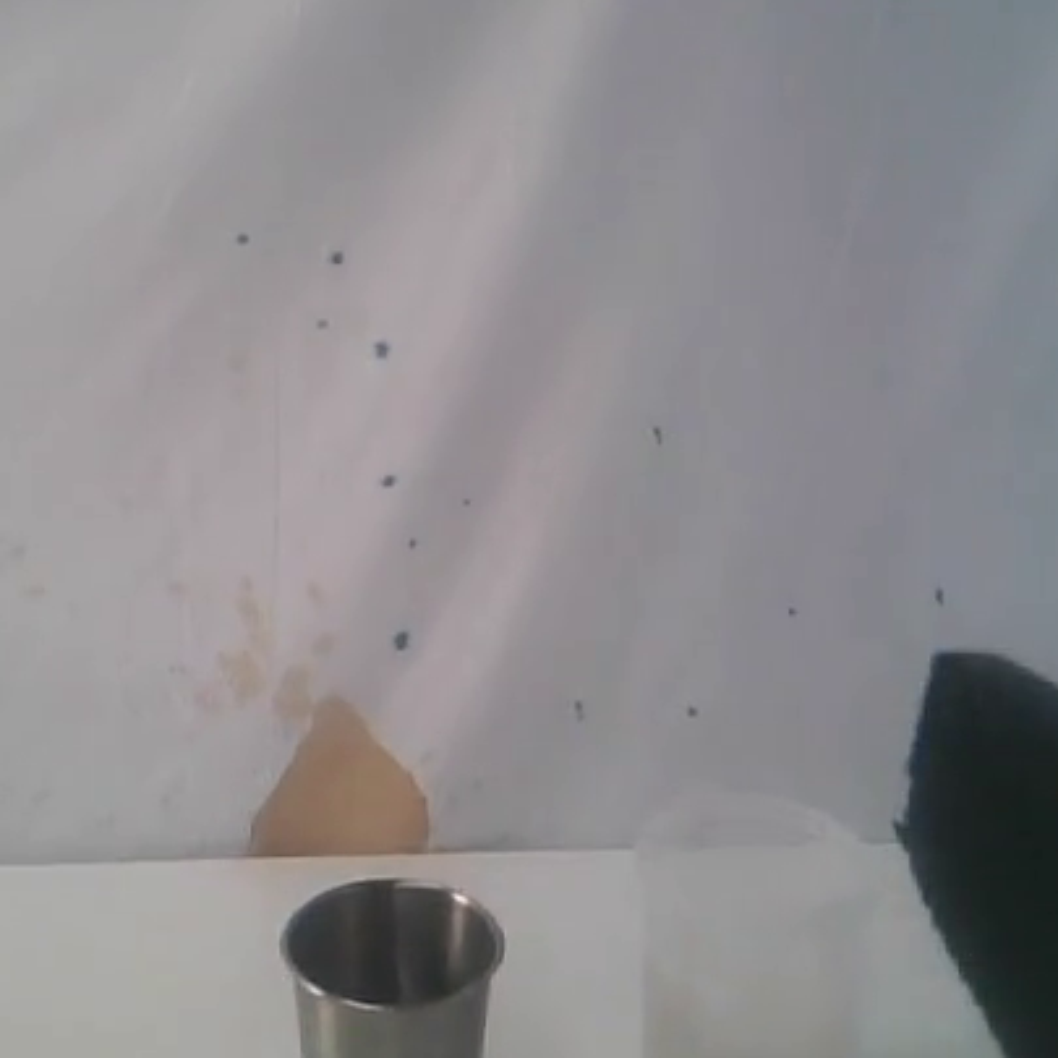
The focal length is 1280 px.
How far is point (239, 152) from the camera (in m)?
0.763
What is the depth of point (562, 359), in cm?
79.2
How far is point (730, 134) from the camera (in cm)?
77.7
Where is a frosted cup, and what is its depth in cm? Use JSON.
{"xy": [756, 889], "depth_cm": 55.1}
